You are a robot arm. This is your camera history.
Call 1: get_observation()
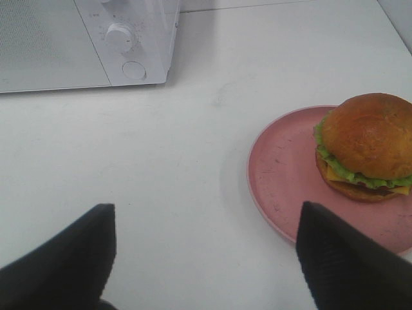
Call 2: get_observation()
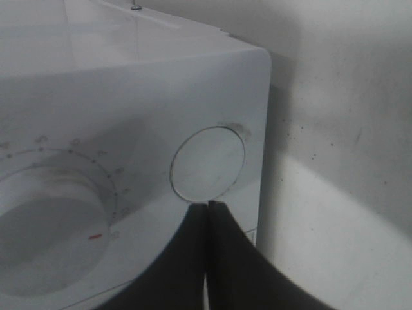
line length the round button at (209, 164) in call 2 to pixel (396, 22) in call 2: 3.2 in
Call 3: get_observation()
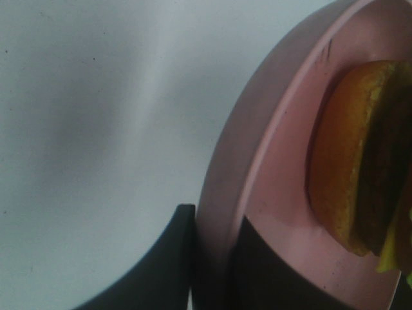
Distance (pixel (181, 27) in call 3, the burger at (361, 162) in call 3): 8.2 in
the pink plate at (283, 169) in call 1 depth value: 16.0 in
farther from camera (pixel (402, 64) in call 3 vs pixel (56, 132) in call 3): pixel (56, 132) in call 3
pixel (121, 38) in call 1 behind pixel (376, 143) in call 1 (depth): 5.3 in
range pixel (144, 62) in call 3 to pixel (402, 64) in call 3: 7.4 in
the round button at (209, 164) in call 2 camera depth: 5.3 in
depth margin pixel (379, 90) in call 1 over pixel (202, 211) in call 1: 3.8 in
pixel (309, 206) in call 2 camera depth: 6.0 in
